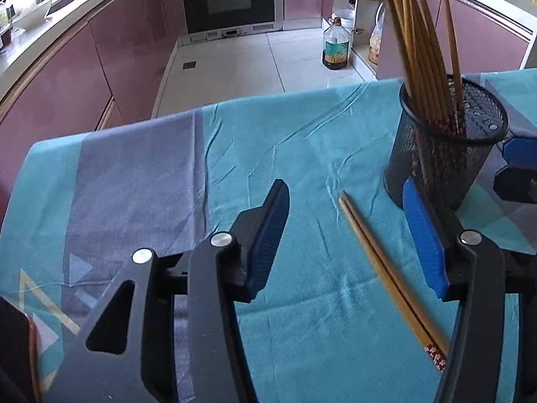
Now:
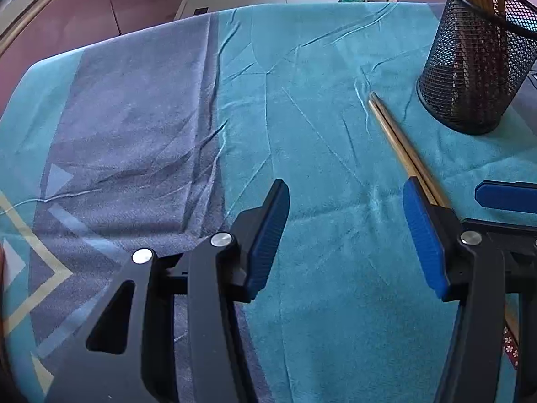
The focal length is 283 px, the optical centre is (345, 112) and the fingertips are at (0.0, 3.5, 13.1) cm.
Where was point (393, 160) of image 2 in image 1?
[360, 253]
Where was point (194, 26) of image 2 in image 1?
[181, 123]
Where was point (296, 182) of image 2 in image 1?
[279, 275]
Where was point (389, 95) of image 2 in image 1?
[358, 190]
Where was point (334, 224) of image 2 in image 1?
[311, 309]
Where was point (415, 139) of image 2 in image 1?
[379, 231]
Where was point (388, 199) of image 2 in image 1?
[355, 287]
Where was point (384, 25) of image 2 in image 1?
[355, 111]
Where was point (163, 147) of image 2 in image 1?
[168, 246]
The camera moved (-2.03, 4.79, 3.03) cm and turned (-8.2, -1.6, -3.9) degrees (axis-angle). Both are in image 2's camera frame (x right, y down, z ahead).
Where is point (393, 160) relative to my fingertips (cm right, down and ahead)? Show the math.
Same point in image 1: (360, 253)
Lens distortion: too large to triangulate
Estimated depth ≈ 17.9 cm
Right of the camera = (x - centre x) · depth / focal length = (393 - 345) · 17.9 / 283 = 3.0 cm
Down from the camera = (y - centre y) · depth / focal length = (160 - 112) · 17.9 / 283 = 3.0 cm
Offset = (right, down, depth) - fingertips = (3.0, 3.0, 17.9) - (0.0, 3.5, 13.1) = (3.0, -0.5, 4.8) cm
Would closing now pinch that exact spot? no
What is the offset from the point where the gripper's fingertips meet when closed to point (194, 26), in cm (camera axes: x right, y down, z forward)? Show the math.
Same point in image 1: (181, 123)
Lens distortion: too large to triangulate
Estimated depth ≈ 24.8 cm
Right of the camera ≈ -15.4 cm
Down from the camera ≈ -8.8 cm
Offset = (right, down, depth) - fingertips = (-15.4, -8.8, 24.8) - (0.0, 3.5, 13.1) = (-15.4, -12.3, 11.7) cm
Would closing now pinch that exact spot? no
